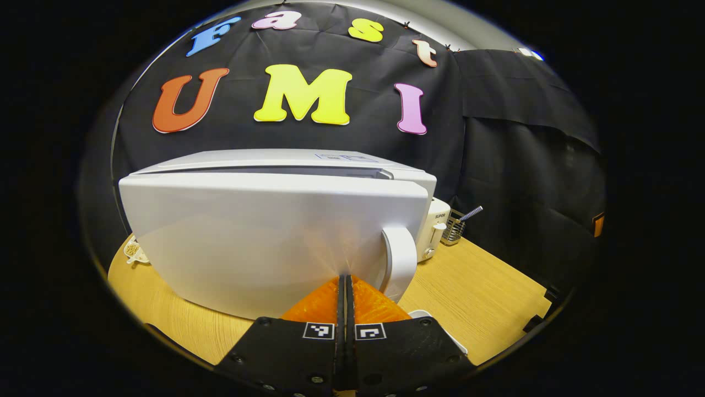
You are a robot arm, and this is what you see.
Compare the depth of the surface at <374, 250> and the surface at <257, 259>. Which is farther? Reply in plain English.

Between the surface at <374, 250> and the surface at <257, 259>, the greater distance from the camera belongs to the surface at <374, 250>.

is the surface at <352, 190> more distant from the lens than the surface at <323, 98>

no

For this image, determine the depth of the surface at <458, 98>. In millimetres, please. Reply in plain English.

From the lens, the surface at <458, 98> is about 712 millimeters away.

Report the depth value at the surface at <378, 100>. In millimetres, please. Reply in plain English.

In this image, the depth of the surface at <378, 100> is roughly 599 millimeters.

